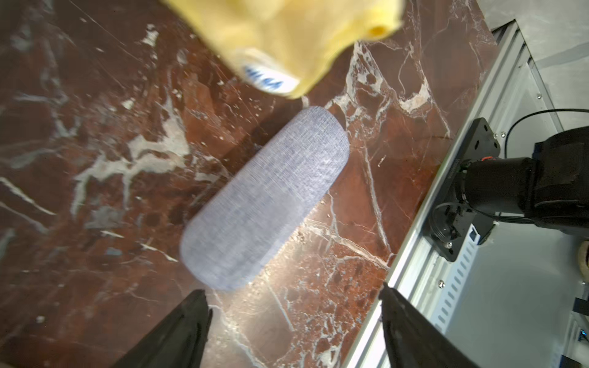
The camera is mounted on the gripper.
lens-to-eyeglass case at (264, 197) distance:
15.4 centimetres
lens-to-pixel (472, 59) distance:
32.1 centimetres
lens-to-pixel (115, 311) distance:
14.3 centimetres
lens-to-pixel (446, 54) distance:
29.6 centimetres
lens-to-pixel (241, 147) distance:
17.9 centimetres
